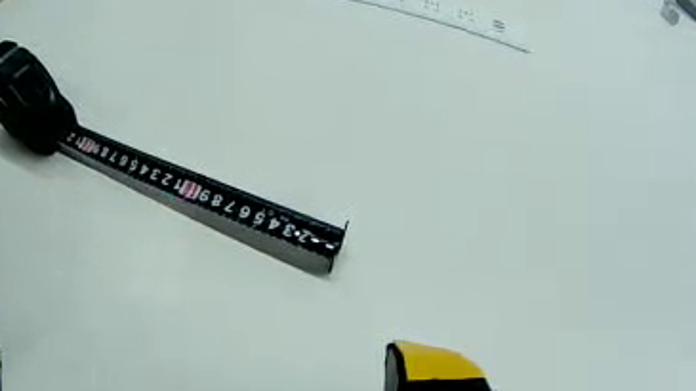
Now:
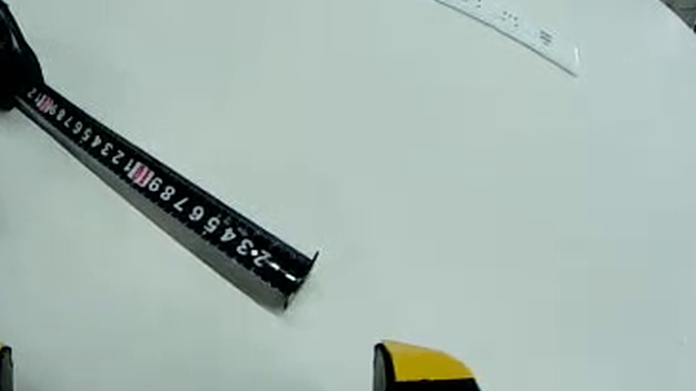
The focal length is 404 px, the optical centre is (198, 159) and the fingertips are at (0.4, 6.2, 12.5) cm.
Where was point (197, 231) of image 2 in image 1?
[248, 225]
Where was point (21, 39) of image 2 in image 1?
[56, 90]
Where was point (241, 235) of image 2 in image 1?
[284, 222]
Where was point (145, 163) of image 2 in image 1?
[193, 179]
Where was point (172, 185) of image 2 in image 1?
[219, 194]
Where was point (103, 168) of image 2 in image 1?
[156, 190]
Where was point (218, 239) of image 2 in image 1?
[266, 228]
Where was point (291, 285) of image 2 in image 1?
[331, 252]
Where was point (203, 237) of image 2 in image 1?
[254, 229]
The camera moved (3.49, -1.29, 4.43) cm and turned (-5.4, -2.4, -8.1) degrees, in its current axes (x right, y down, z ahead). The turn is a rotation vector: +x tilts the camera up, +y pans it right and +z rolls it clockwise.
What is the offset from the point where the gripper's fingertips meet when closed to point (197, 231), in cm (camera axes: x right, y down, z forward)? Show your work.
Match in image 1: (248, 225)
Lens distortion: small
Corrected for the turn = (248, 225) rotated by (5.4, 2.4, 8.1) degrees = (257, 194)
Parallax in x = 257 - 197 = 60 px
Pixels from centre = 257 - 198 = 59 px
Depth = (focal length × move right - pixels from centre × move ahead) / parallax = (404 × 3.49 - 59 × 4.43) / 60 = (1409.96 - 261.37) / 60 = 1148.59 / 60 = 19.1 cm
Right of the camera = (x - centre x) × depth / focal length = (197 - 198) × 19.1 / 404 = 0.0 cm
Down from the camera = (y - centre y) × depth / focal length = (231 - 159) × 19.1 / 404 = 3.4 cm
Offset = (right, down, depth) - fingertips = (0.0, 3.4, 19.1) - (0.4, 6.2, 12.5) = (-0.4, -2.8, 6.6) cm
Would the fingertips close on that exact spot? no
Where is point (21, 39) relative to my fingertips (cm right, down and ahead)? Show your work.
Match in image 1: (56, 90)
Lens distortion: too large to triangulate
Depth by eye ≈ 25.6 cm
Right of the camera ≈ -12.4 cm
Down from the camera ≈ -8.4 cm
Offset = (right, down, depth) - fingertips = (-12.4, -8.4, 25.6) - (0.4, 6.2, 12.5) = (-12.8, -14.6, 13.1) cm
Would the fingertips close on that exact spot? no
